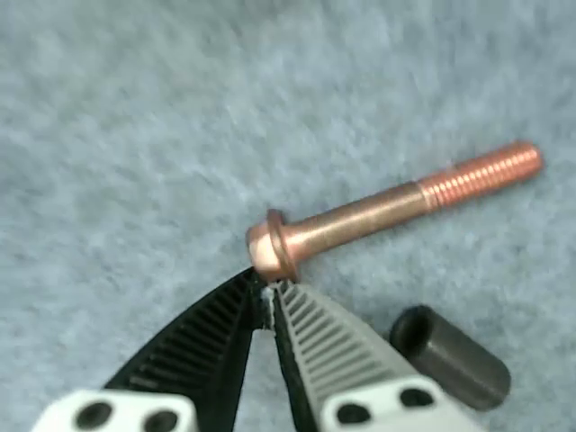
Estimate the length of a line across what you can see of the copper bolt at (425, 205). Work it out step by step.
True size ≈ 7.6 cm
Edge pixels: (250, 253), (532, 176)
Size in the image = sqrt((532 - 250)^2 + (253 - 176)^2) = 292 px
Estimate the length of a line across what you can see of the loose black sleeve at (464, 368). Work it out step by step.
True size ≈ 3.8 cm
Edge pixels: (397, 318), (504, 398)
Size in the image = sqrt((504 - 397)^2 + (398 - 318)^2) = 134 px
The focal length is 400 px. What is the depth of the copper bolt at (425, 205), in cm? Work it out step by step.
Depth = focal length * true size / size in the image = 400 * 7.6 / 292 = 10.4 cm
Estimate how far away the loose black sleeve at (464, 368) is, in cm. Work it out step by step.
Depth = focal length * true size / size in the image = 400 * 3.8 / 134 = 11.3 cm
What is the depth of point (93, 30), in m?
0.094
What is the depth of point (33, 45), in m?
0.095
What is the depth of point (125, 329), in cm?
13.1
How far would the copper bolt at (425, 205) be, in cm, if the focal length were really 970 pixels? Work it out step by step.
Depth = focal length * true size / size in the image = 970 * 7.6 / 292 = 25.2 cm
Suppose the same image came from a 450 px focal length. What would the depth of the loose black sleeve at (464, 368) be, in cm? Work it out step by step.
Depth = focal length * true size / size in the image = 450 * 3.8 / 134 = 12.8 cm
